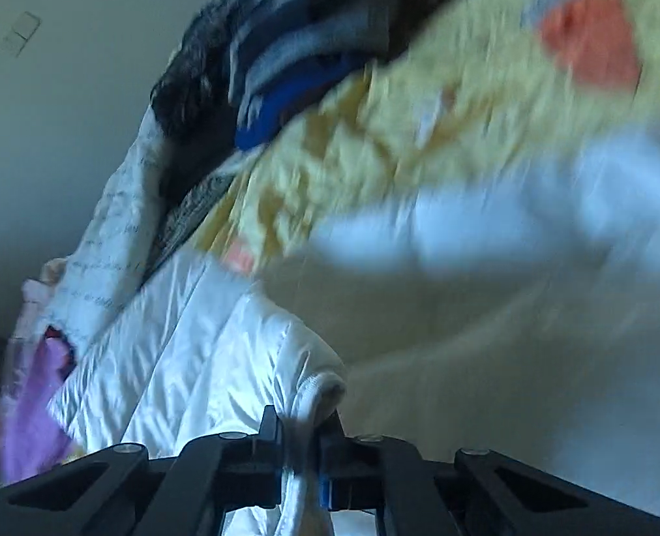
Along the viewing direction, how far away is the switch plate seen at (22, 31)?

Around 57.3 in

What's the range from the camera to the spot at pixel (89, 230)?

Around 43.1 in

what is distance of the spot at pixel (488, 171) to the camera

Around 11.7 in

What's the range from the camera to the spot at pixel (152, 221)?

Around 32.1 in

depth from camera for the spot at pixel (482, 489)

Around 2.8 in

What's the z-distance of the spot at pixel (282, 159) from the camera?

Around 17.8 in

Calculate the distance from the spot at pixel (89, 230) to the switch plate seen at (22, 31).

Around 43.1 in

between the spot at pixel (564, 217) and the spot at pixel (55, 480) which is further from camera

The spot at pixel (564, 217)

